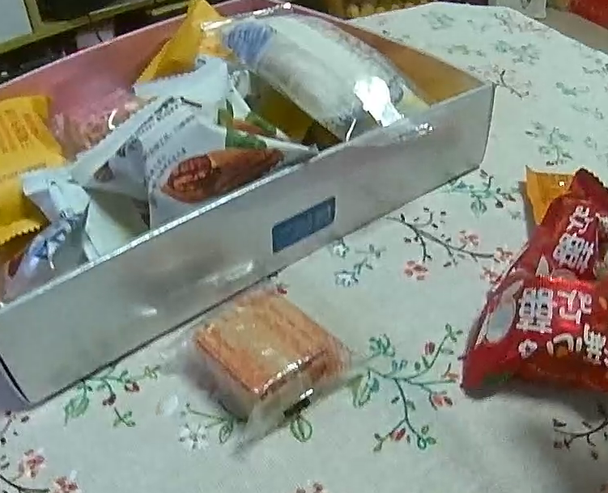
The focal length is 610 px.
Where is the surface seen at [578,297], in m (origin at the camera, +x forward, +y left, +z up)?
(0.188, -0.092, -0.012)

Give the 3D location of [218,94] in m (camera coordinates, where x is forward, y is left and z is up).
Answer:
(0.236, 0.032, 0.061)

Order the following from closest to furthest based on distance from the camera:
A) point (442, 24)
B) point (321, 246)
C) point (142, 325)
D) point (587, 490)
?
point (587, 490)
point (142, 325)
point (321, 246)
point (442, 24)

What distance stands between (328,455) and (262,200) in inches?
3.62

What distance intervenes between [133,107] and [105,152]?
0.045 meters

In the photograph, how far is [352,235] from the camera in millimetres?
265

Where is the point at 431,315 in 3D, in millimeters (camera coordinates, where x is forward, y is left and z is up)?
(228, -49, -25)

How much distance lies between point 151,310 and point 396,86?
139 millimetres

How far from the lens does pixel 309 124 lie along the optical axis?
0.899 feet

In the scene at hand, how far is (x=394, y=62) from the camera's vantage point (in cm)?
32.9

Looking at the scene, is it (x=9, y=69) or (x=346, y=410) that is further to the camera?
(x=9, y=69)

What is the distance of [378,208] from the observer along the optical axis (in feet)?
0.882

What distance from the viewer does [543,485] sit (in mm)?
173

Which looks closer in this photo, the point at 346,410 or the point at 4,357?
the point at 4,357

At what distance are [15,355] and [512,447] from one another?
0.552 feet

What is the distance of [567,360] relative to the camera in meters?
0.184

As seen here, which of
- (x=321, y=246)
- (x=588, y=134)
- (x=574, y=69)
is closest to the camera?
(x=321, y=246)

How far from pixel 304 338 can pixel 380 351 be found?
0.109ft

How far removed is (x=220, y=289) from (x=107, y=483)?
0.086 m

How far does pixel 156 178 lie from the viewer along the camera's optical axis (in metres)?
0.212

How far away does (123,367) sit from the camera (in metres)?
0.213

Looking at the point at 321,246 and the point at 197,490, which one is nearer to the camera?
the point at 197,490

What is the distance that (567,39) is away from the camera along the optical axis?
19.60 inches
